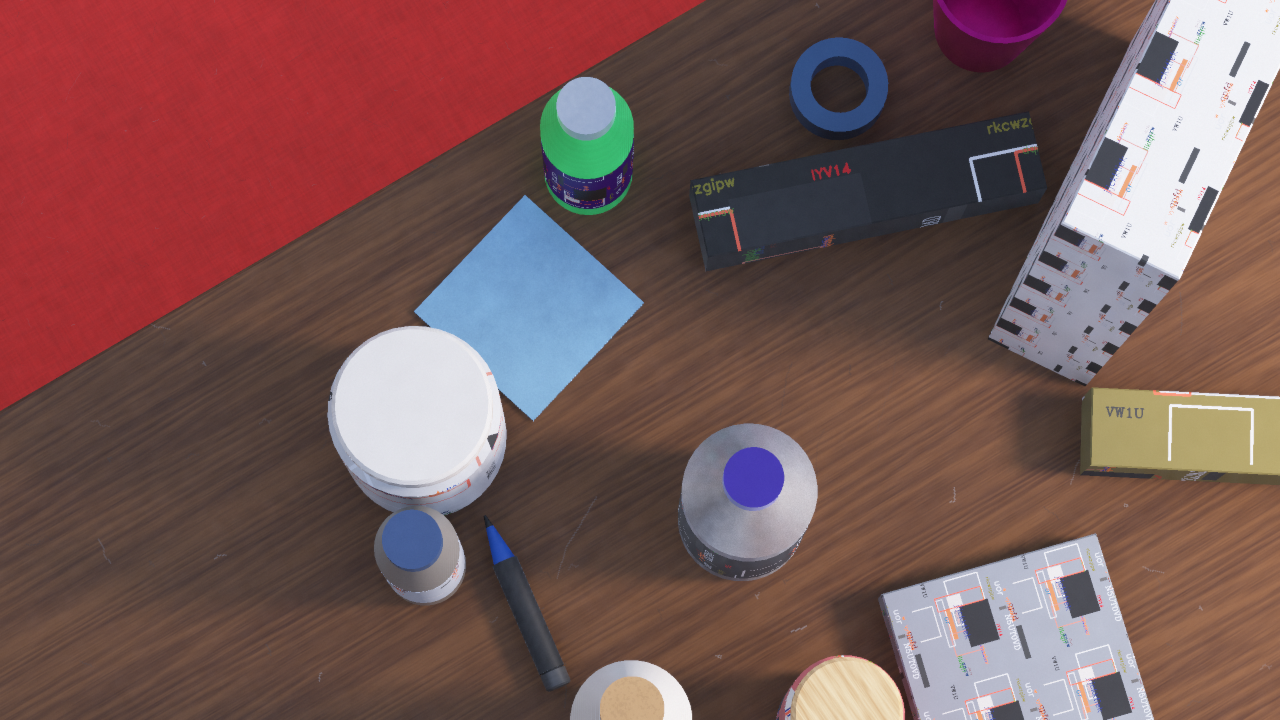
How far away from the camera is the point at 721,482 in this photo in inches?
61.24

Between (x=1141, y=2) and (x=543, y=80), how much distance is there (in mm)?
935

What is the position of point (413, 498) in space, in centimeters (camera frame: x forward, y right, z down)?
(160.6, -11.6, 7.1)

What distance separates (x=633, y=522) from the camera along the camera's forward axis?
1690mm

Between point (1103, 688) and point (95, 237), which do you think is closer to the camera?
point (1103, 688)

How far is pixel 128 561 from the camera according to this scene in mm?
1684

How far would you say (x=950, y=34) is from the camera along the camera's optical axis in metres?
1.672

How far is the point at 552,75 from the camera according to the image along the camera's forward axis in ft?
8.555

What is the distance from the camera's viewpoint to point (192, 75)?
2.605 meters

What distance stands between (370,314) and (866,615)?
12.40 inches

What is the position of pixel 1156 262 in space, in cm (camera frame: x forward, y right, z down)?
(142.0, 23.4, -4.4)

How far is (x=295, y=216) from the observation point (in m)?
2.585

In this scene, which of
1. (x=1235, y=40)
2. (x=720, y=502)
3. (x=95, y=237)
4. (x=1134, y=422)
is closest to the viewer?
(x=1235, y=40)

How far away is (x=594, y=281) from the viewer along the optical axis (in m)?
1.710

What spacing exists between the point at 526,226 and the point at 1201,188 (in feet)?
1.410

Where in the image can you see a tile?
(531, 306)

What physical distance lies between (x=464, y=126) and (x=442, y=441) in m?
1.043

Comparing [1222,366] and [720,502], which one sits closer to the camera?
[720,502]
